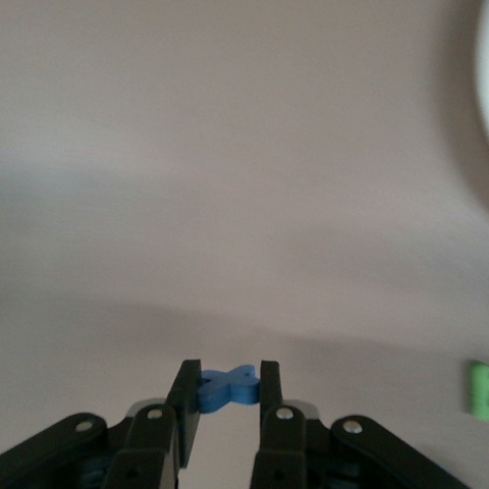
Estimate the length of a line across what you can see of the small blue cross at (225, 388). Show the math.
Actual span: about 2.3 cm
Opposite edges: (197, 393), (258, 384)
Span in the image = sqrt((258 - 197)^2 + (393 - 384)^2) = 62 px
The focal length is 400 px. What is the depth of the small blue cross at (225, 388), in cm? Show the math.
Distance = focal length * actual span / span in the image = 400 * 2.3 / 62 = 14.8 cm
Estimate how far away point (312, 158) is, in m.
0.221
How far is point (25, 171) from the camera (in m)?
0.229
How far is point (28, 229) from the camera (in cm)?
23.2
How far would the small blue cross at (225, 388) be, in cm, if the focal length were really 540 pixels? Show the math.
Distance = focal length * actual span / span in the image = 540 * 2.3 / 62 = 20.0 cm
